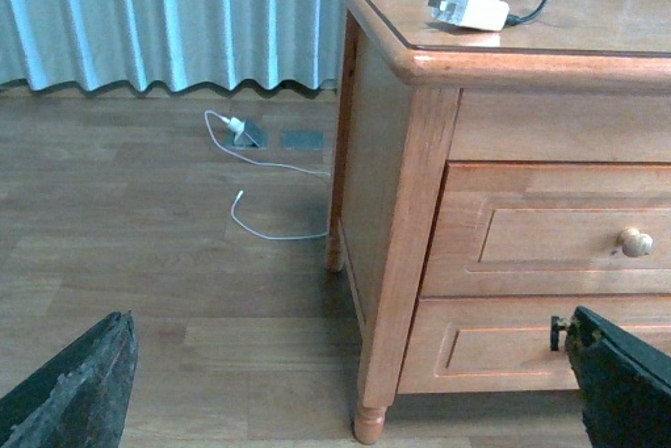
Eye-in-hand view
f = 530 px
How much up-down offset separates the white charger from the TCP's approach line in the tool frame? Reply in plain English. About 1.7 cm up.
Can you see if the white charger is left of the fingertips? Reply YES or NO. NO
